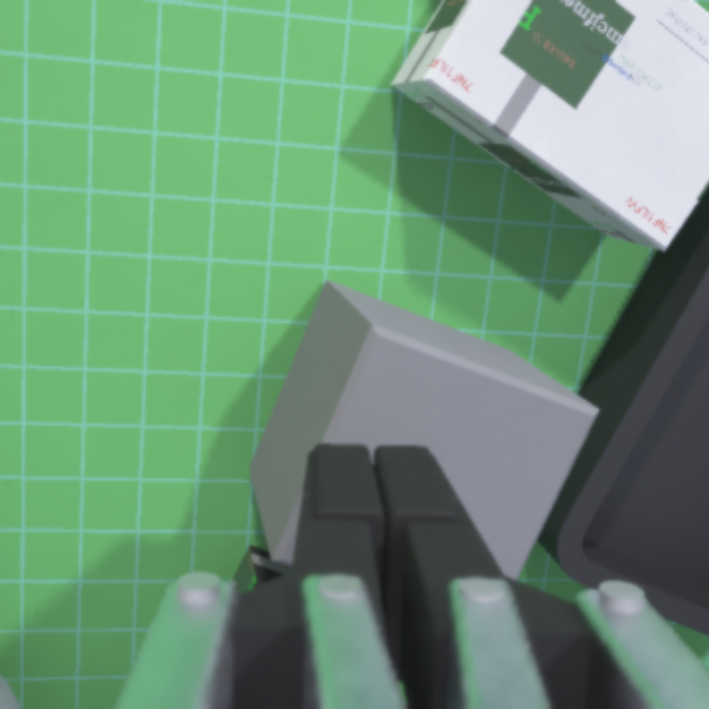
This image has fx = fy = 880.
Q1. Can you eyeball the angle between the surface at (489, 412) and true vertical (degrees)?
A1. 90

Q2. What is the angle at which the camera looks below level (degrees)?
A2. 71

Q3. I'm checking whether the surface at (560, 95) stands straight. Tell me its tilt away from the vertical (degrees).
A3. 90

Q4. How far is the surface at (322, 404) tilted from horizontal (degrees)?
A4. 90

